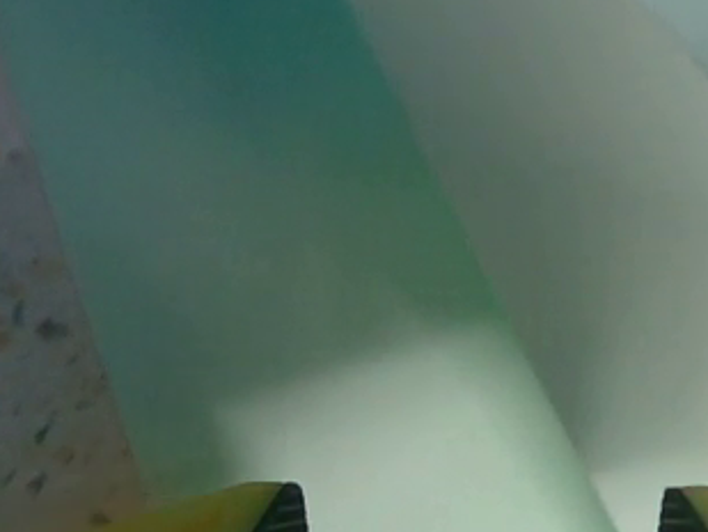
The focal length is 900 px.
In camera coordinates, the folded green sheet at (427,274) has a depth of 10.8 centimeters.
Measured from the camera, the surface at (214,40) is 8.7 centimeters away.
Measured from the camera, the surface at (450,76) is 10.1 centimeters away.
The surface at (553,8) and the surface at (244,370) are 5.6 centimeters apart.
The surface at (246,466) and the folded green sheet at (427,274) are 3.0 centimeters apart.
